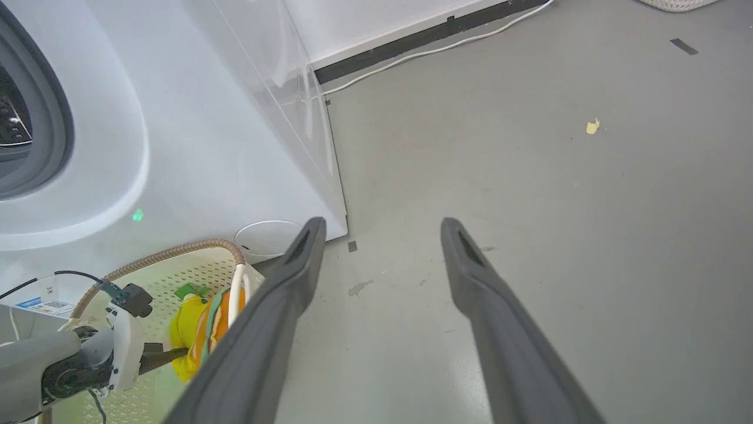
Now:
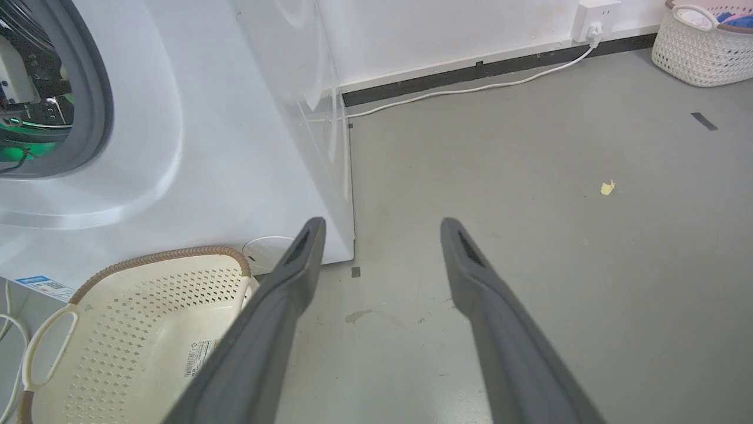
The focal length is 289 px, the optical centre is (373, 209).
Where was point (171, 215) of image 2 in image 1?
[154, 214]
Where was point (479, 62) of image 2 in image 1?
[450, 17]
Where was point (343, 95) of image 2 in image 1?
[316, 72]
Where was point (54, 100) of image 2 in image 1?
[18, 119]
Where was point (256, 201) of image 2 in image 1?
[238, 188]
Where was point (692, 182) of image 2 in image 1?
[677, 110]
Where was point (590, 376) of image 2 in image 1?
[592, 312]
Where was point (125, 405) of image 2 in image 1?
[146, 407]
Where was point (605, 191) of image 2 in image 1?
[590, 130]
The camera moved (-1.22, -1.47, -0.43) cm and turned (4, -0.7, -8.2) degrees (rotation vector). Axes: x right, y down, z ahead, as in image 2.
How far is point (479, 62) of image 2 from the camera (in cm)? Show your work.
In image 1: (450, 17)
Lens distortion: small
Corrected for the turn = (450, 17) rotated by (-4, 0.7, 8.2) degrees = (475, 57)
Disparity in y = 57 - 62 = -5 px, too small to triangulate
Estimated depth: about 78.1 cm
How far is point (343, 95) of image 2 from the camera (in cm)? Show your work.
In image 1: (316, 72)
Lens distortion: small
Corrected for the turn = (316, 72) rotated by (-4, 0.7, 8.2) degrees = (339, 90)
Disparity in y = 90 - 95 = -5 px, too small to triangulate
Estimated depth: about 85.1 cm
